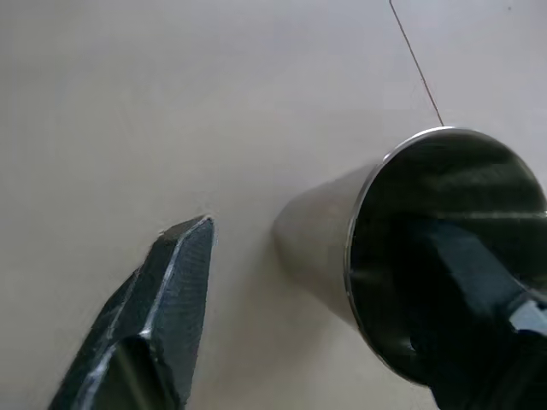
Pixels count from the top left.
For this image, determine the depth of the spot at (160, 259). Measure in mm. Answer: ~70 mm.
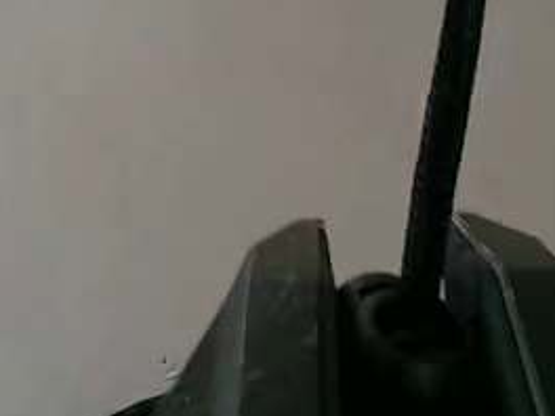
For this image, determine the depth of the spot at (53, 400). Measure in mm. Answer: ~134 mm.
